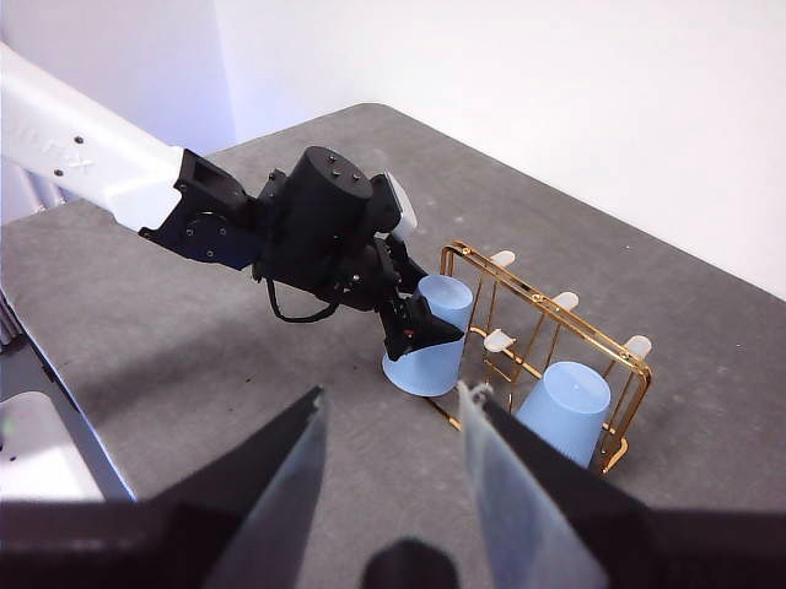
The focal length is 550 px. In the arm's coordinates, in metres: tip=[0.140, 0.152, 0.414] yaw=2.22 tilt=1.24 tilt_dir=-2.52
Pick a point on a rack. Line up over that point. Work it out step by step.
Rack: pixel (615, 356)
Going straight down, the gripper lands: below the image
Offset right in the image ≈ 0.194 m
Offset up in the image ≈ 0.241 m
Image right, in the arm's axes = (cos(yaw), sin(yaw)) = (cos(2.22), sin(2.22)) = (-0.605, 0.797)
Image up, in the arm's axes = (-sin(yaw), cos(yaw)) = (-0.797, -0.605)
Move = offset right · image right + offset up · image up = 0.194 · (-0.605, 0.797) + 0.241 · (-0.797, -0.605) = (-0.309, 0.009) m
Target = tip + move = (0.140, 0.152) + (-0.309, 0.009) = (-0.169, 0.161) m
Distance to move = √((-0.309)² + 0.009²) = 0.309 m
Lined up already (within 0.02 m)? 0.309 ≥ 0.02, so no
